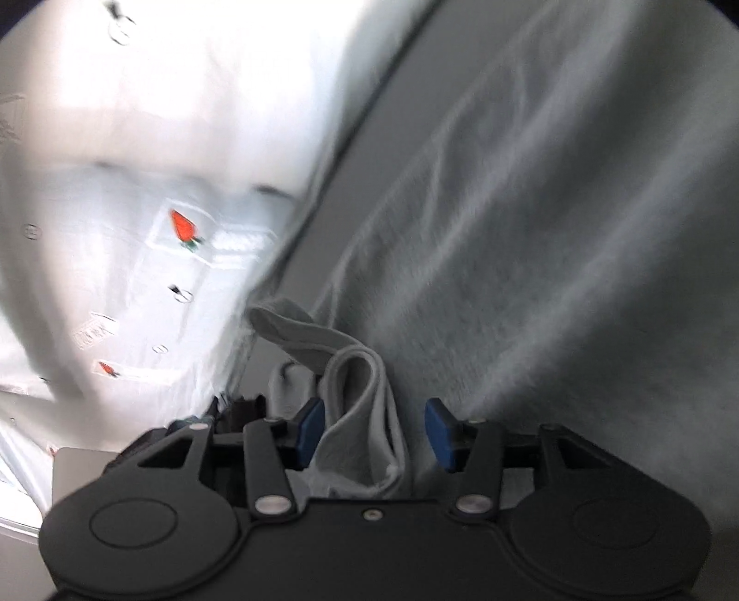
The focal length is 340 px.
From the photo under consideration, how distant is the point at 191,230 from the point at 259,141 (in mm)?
151

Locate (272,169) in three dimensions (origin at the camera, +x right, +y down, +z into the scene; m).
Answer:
(-0.121, -0.176, 0.356)

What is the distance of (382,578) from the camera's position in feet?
0.134

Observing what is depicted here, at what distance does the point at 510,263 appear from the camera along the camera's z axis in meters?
0.142

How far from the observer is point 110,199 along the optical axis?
0.286 m

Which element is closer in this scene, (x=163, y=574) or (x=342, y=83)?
(x=163, y=574)

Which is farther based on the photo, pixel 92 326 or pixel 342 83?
pixel 92 326

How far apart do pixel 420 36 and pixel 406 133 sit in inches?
4.83

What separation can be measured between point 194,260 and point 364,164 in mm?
271

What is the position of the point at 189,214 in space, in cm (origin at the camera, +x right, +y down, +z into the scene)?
(-22.9, -13.2, 36.2)

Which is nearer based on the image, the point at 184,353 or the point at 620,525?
the point at 620,525

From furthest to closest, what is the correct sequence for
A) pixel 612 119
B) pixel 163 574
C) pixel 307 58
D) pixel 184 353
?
pixel 184 353, pixel 307 58, pixel 612 119, pixel 163 574

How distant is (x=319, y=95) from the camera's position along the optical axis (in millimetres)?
295

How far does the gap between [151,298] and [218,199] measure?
211 mm

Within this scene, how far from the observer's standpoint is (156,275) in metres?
0.416

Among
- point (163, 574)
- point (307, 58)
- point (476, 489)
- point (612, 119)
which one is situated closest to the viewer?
point (163, 574)

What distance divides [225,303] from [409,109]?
42.1 cm

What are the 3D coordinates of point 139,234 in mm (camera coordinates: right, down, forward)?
(-297, -110, 346)

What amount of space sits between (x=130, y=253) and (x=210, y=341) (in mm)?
277

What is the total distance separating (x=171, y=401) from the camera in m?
0.734

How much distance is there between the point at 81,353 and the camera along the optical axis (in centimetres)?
46.7

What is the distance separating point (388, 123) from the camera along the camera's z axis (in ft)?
0.990

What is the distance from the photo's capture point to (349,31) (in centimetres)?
24.0
